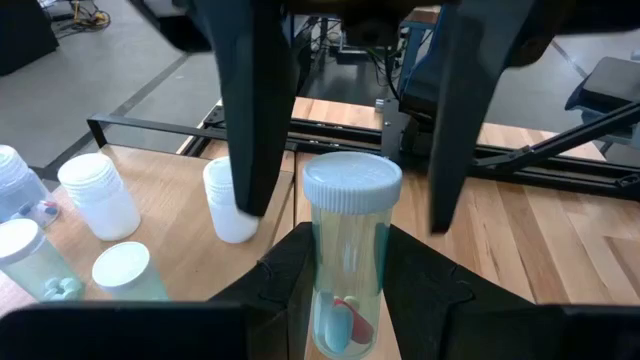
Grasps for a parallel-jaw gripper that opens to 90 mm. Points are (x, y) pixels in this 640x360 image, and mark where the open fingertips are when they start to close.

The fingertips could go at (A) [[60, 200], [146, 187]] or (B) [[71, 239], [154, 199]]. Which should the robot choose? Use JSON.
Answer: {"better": "A", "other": "slips"}

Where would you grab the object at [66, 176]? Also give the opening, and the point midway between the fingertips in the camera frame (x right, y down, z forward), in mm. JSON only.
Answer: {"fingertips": [[61, 217], [141, 182]], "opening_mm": 54, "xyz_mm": [-160, 12, 235]}

